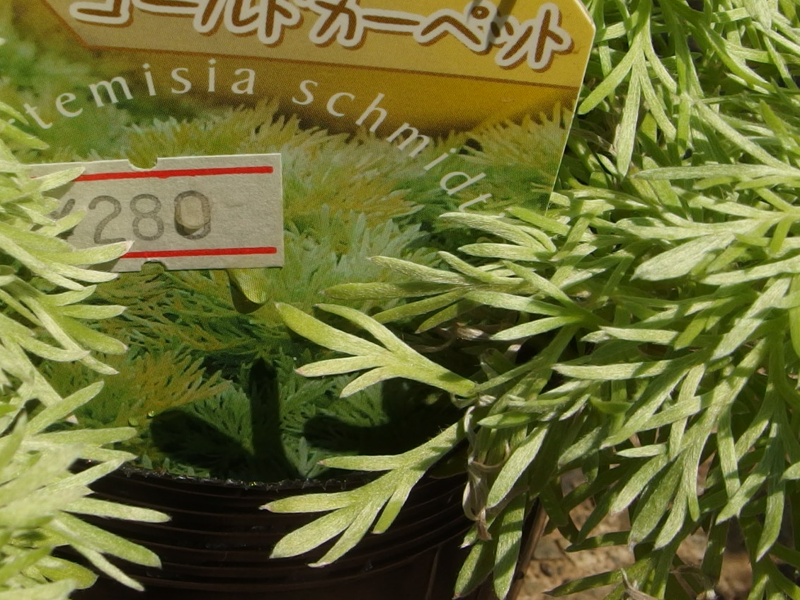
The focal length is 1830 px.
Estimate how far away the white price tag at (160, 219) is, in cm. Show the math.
Edges: (61, 205), (283, 198)
Actual span: about 1.8 cm
Span in the image = sqrt((283 - 61)^2 + (205 - 198)^2) = 222 px
Distance from the camera = focal length * actual span / span in the image = 1830 * 1.8 / 222 = 14.8 cm
